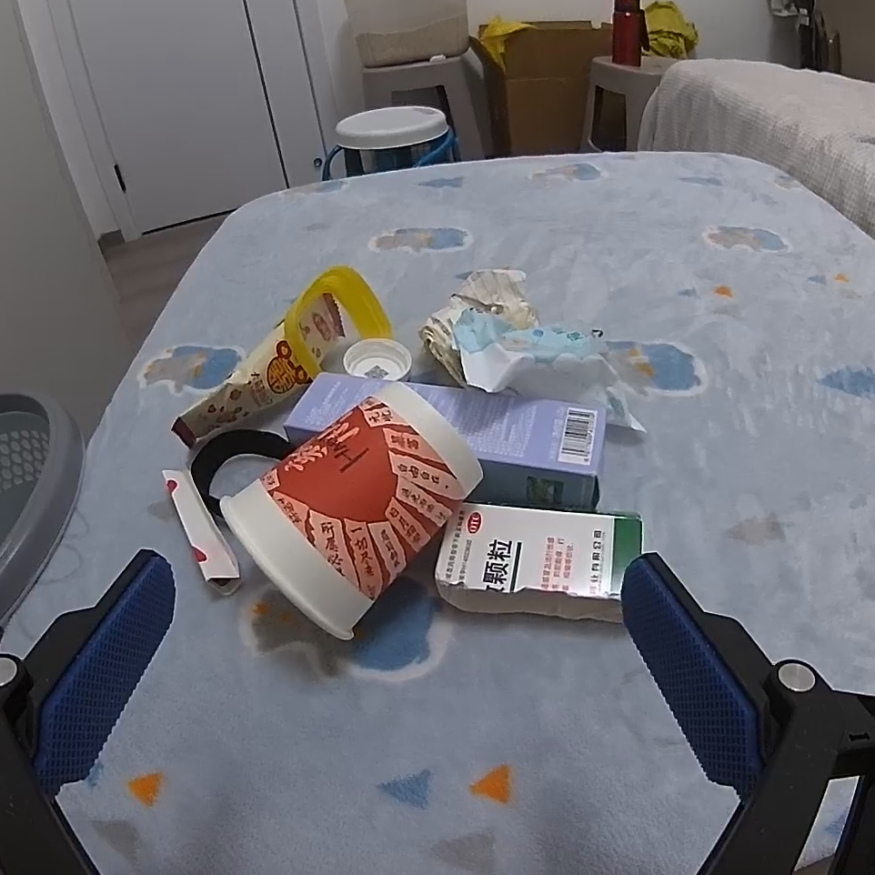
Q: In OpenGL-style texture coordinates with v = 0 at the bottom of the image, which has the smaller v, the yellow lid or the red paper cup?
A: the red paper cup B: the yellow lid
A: A: the red paper cup
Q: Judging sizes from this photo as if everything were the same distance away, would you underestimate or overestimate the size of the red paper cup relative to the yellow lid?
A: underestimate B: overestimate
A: B: overestimate
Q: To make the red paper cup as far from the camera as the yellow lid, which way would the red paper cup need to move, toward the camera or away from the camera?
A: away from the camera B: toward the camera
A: A: away from the camera
